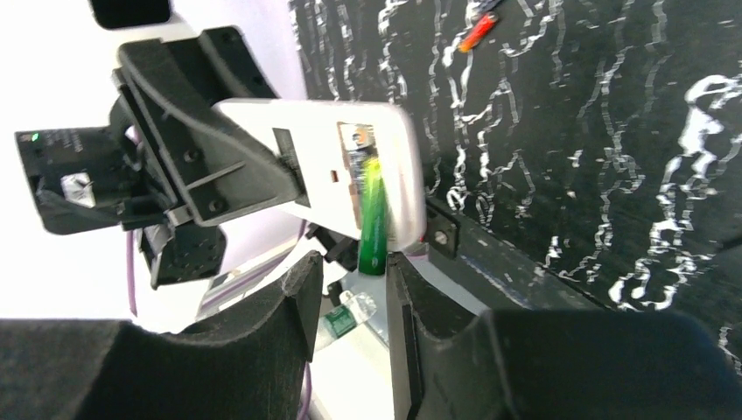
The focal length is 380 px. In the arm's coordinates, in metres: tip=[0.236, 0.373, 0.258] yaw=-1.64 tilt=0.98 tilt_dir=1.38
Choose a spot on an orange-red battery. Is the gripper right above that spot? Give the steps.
Orange-red battery: at (486, 24)
Where the gripper would land: (657, 98)
Gap right in the picture ≈ -0.144 m
Gap up in the picture ≈ 0.009 m
Picture right, in the arm's axes = (cos(yaw), sin(yaw)) = (cos(-1.64), sin(-1.64)) = (-0.069, -0.998)
Picture up, in the arm's axes = (-sin(yaw), cos(yaw)) = (0.998, -0.069)
Move = gap right × picture right + gap up × picture up = -0.144 × (-0.069, -0.998) + 0.009 × (0.998, -0.069) = (0.019, 0.143) m
New position = tip + move = (0.236, 0.373) + (0.019, 0.143) = (0.255, 0.516) m
Distance to move = √(0.019² + 0.143²) = 0.144 m
Lined up (within 0.02 m)? 0.144 ≥ 0.02, so no
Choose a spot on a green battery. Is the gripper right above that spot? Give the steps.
Green battery: at (372, 244)
Where the gripper would land: (657, 98)
Gap right in the picture ≈ 0.009 m, ignoring height (the point only appears left of the landing spot because of the viewpoint)
Gap up in the picture ≈ 0.015 m, ignoring height (the point only appears below the landing spot because of the viewpoint)
Picture right, in the arm's axes = (cos(yaw), sin(yaw)) = (cos(-1.64), sin(-1.64)) = (-0.069, -0.998)
Picture up, in the arm's axes = (-sin(yaw), cos(yaw)) = (0.998, -0.069)
Move = gap right × picture right + gap up × picture up = 0.009 × (-0.069, -0.998) + 0.015 × (0.998, -0.069) = (0.014, -0.010) m
New position = tip + move = (0.236, 0.373) + (0.014, -0.010) = (0.250, 0.363) m
Distance to move = √(0.014² + (-0.010)²) = 0.017 m
Lined up (within 0.02 m)? 0.017 < 0.02, so yes
